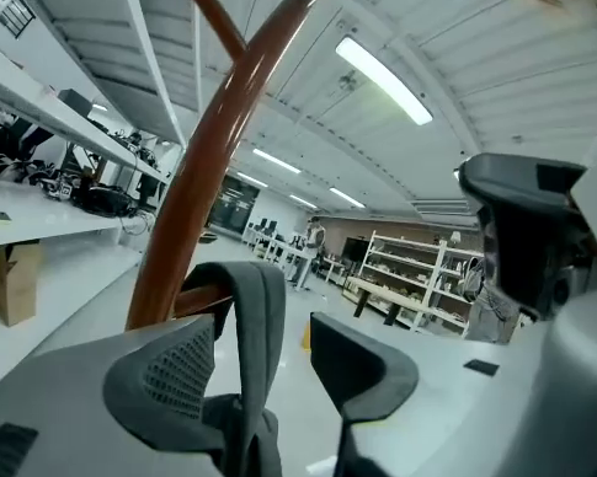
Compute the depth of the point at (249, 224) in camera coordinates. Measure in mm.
I'd estimate 4947 mm.

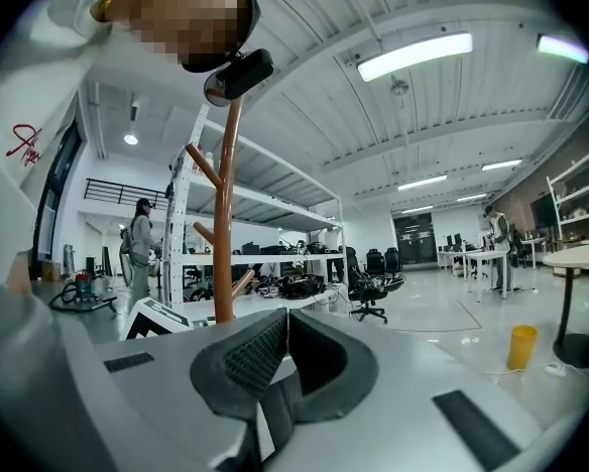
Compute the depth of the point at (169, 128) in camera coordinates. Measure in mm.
I'd estimate 2553 mm.

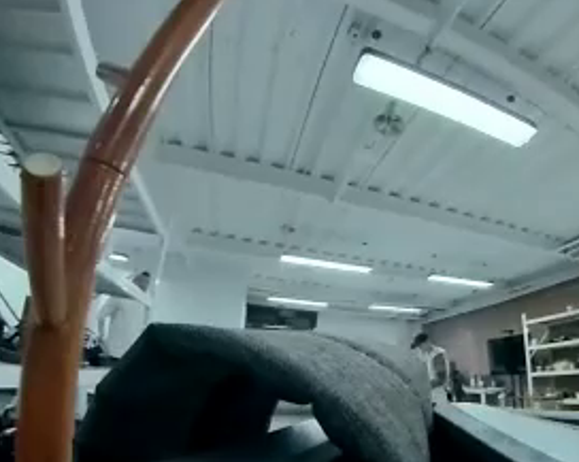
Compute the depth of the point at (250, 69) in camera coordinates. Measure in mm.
I'd estimate 2134 mm.

